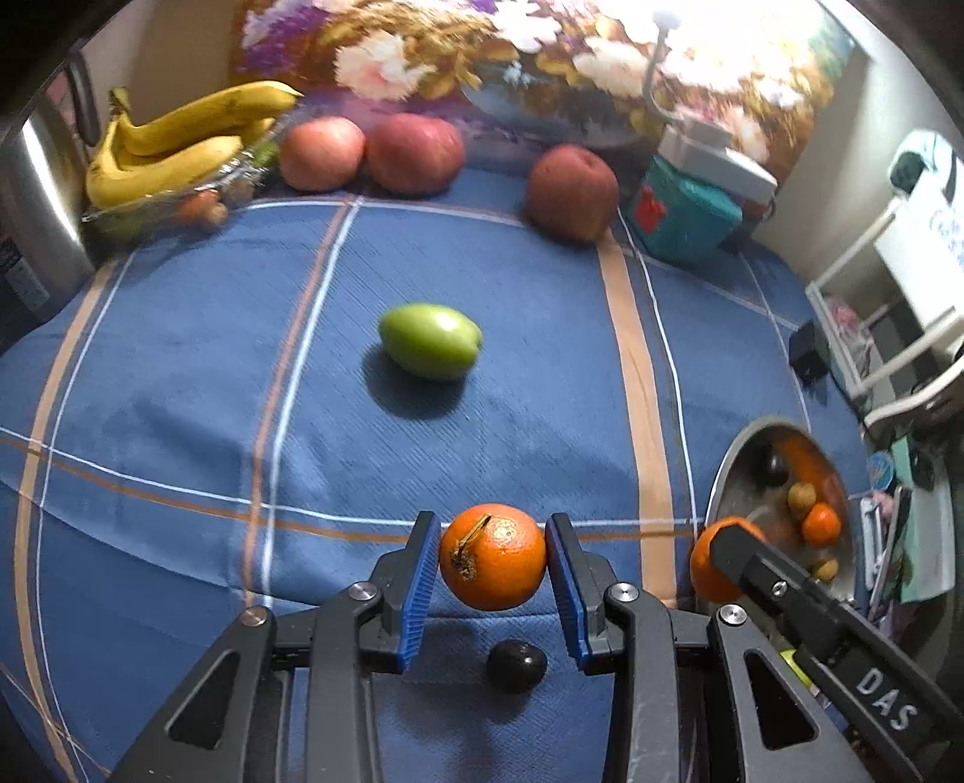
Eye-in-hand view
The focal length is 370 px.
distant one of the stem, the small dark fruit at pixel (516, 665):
small dark fruit
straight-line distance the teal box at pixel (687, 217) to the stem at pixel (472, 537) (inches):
11.9
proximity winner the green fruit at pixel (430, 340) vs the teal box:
green fruit
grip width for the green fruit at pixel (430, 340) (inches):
1.4
